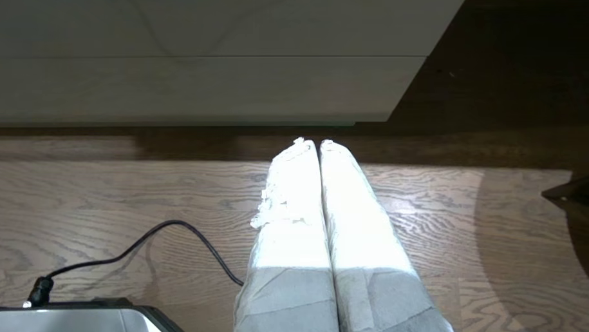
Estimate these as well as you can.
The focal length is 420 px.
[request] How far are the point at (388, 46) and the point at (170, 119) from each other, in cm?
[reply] approx 44.9 centimetres
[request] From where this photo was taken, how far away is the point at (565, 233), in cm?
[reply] The depth is 85.7 centimetres.
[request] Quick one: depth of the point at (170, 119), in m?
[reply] 0.806 metres from the camera.
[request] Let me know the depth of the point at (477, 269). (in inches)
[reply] 32.6 inches, roughly.
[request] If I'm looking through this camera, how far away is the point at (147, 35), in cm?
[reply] Looks like 52.8 centimetres.
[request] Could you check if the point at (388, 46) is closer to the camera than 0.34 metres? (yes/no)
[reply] no
